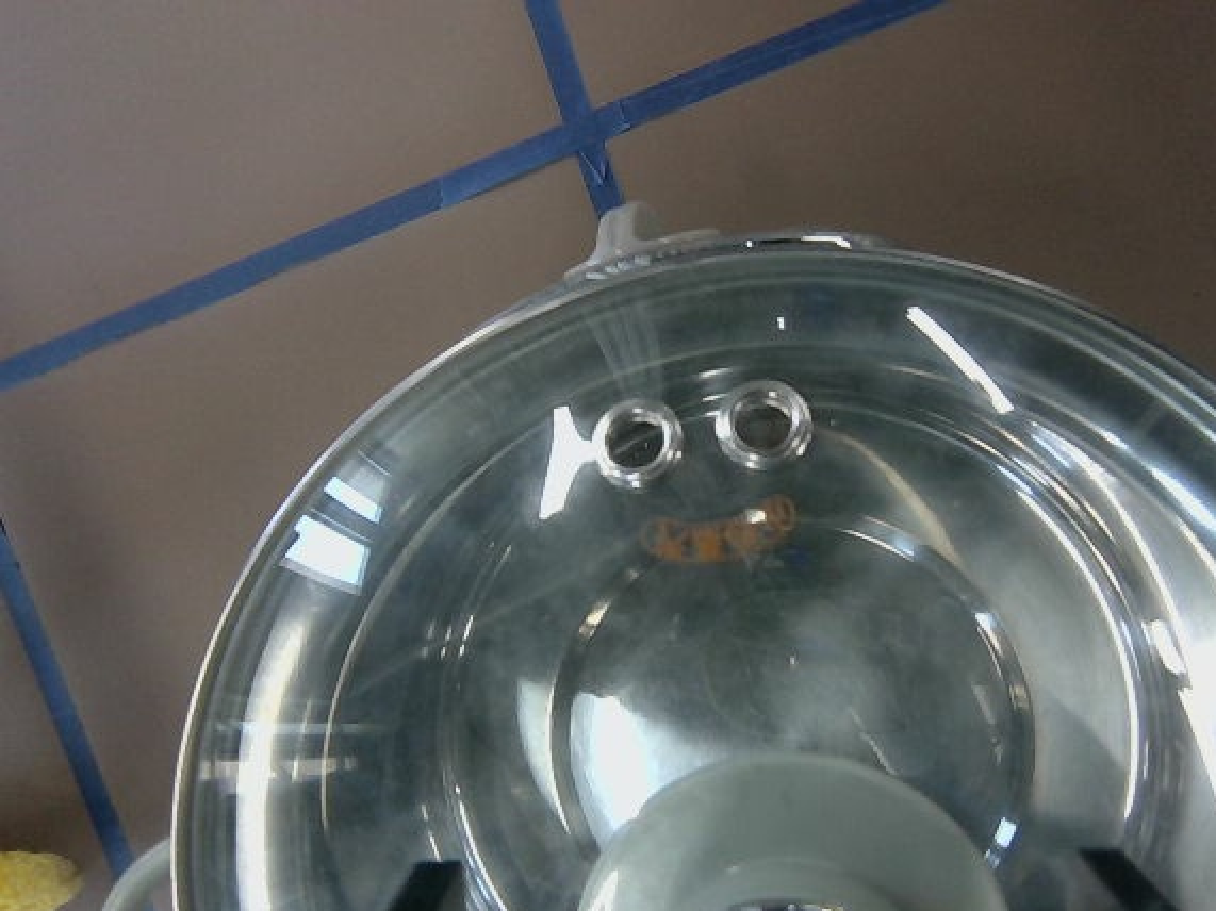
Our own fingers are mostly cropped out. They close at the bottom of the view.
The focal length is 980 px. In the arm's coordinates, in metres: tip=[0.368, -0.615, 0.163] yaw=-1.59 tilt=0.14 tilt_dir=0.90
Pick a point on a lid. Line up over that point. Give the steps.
Lid: pixel (584, 639)
Spot straight below the gripper: (760, 874)
Gap right in the picture ≈ -0.051 m
Gap up in the picture ≈ 0.023 m
Picture right, in the arm's axes = (cos(yaw), sin(yaw)) = (cos(-1.59), sin(-1.59)) = (-0.019, -1.000)
Picture up, in the arm's axes = (-sin(yaw), cos(yaw)) = (1.000, -0.019)
Move = gap right × picture right + gap up × picture up = -0.051 × (-0.019, -1.000) + 0.023 × (1.000, -0.019) = (0.024, 0.051) m
New position = tip + move = (0.368, -0.615) + (0.024, 0.051) = (0.392, -0.564) m
Length of the move = √(0.024² + 0.051²) = 0.056 m
Lined up before the move (within 0.02 m)? 0.056 ≥ 0.02, so no
